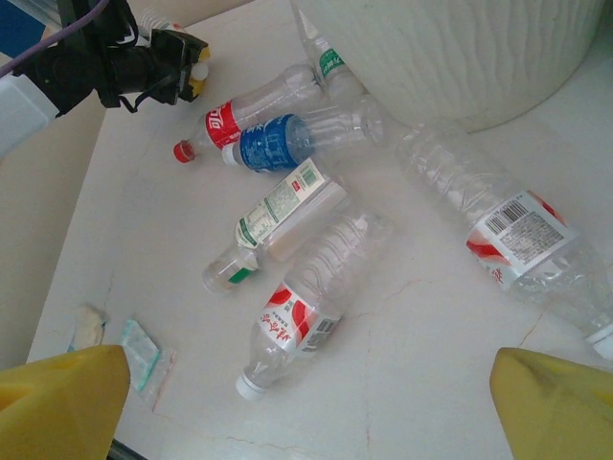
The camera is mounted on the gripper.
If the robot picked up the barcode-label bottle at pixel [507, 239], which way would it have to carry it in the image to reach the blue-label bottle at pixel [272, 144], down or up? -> Up.
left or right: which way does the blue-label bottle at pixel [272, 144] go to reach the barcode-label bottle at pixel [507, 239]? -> Right.
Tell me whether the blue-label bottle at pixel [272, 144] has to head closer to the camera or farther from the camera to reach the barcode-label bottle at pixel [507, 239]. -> Closer.
